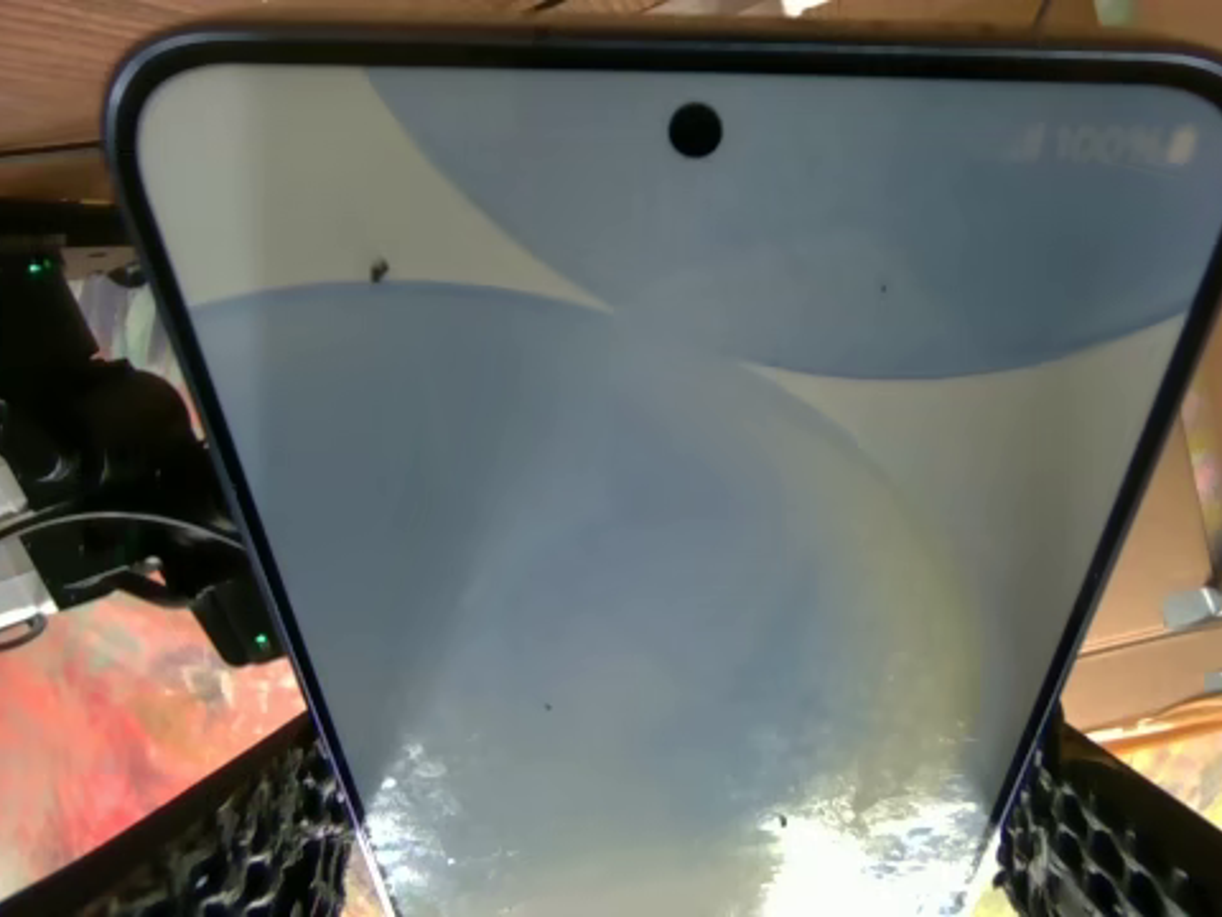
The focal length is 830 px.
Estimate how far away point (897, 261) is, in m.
0.060
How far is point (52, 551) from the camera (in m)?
0.445
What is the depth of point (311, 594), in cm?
7.7
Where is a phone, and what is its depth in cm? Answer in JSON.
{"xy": [691, 319], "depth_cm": 6.2}
